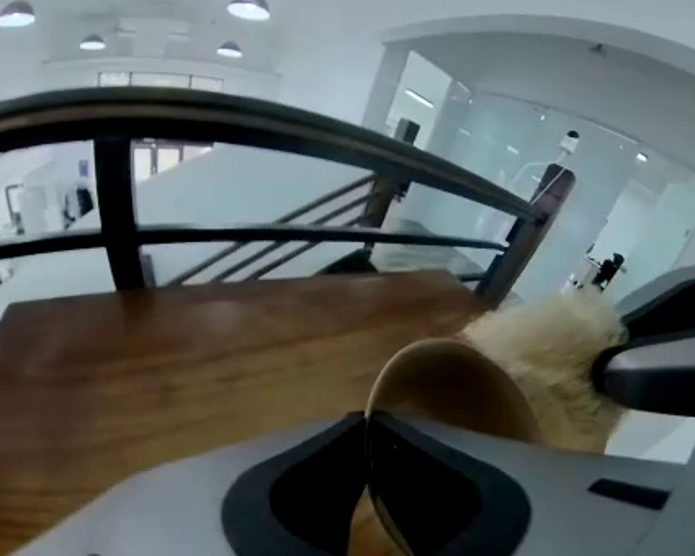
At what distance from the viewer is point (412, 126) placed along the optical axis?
1.917 m

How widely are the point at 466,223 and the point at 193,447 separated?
4.105 m

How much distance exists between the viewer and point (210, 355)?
284 mm

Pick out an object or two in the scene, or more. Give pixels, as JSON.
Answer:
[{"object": "wooden table", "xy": [139, 376]}, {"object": "wooden bowl", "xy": [460, 390]}]

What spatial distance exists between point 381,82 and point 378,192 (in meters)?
1.580

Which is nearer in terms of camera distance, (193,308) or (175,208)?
(193,308)

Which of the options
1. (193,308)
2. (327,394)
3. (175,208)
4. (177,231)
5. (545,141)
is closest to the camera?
(327,394)

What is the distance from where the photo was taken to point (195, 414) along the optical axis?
22.0cm

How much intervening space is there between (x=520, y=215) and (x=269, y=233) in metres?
1.047

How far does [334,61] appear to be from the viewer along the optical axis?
9.928 feet

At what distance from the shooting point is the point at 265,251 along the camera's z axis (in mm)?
2090

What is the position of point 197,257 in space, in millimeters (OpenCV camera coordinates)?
(-1260, -179, 1910)

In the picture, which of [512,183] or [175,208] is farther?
[512,183]

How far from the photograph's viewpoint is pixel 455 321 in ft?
1.659

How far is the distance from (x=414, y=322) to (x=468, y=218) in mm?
3715

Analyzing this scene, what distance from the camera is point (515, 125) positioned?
270.1cm

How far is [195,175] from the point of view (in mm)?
1568

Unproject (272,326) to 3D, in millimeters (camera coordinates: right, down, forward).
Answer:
(-112, 71, 355)
